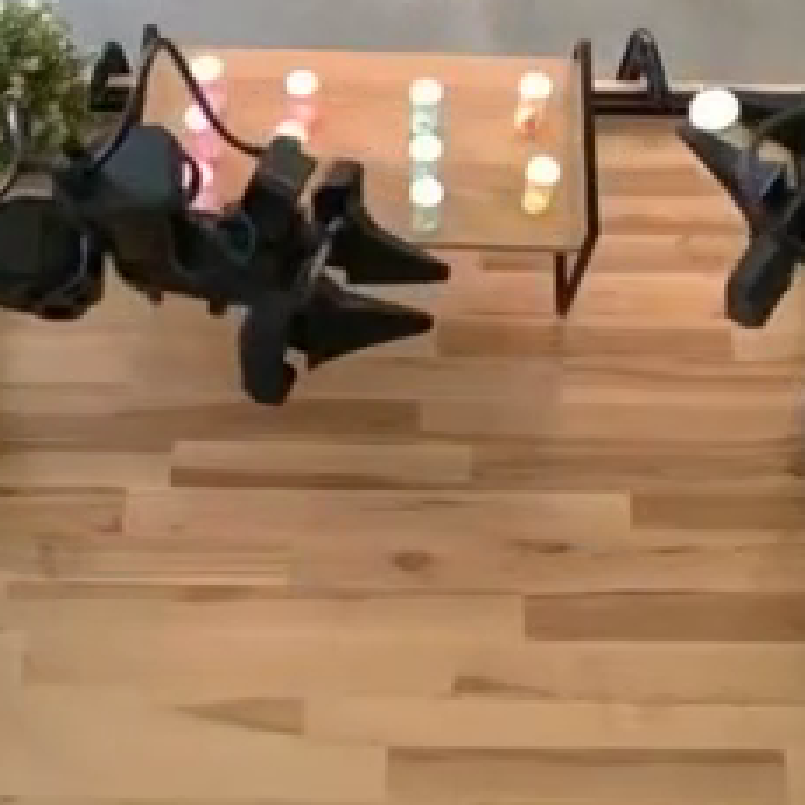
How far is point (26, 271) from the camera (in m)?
0.702
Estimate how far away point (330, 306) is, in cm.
67.0
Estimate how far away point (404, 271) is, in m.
0.730
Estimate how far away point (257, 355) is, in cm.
64.3
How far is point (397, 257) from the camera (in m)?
0.725
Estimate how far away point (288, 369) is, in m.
0.685
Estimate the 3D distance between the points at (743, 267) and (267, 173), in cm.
27.4
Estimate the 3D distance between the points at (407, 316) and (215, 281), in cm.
12.6
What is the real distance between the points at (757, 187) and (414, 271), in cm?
22.9
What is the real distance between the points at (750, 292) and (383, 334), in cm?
22.5
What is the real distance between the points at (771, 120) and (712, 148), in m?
0.039
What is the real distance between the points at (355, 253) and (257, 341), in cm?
12.7
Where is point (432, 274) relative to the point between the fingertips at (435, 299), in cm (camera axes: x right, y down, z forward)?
-0.1, -1.5, 1.9
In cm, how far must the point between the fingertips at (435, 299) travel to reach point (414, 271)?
3.1
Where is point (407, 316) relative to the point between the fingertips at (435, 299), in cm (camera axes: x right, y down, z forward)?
-1.9, 1.0, -2.4
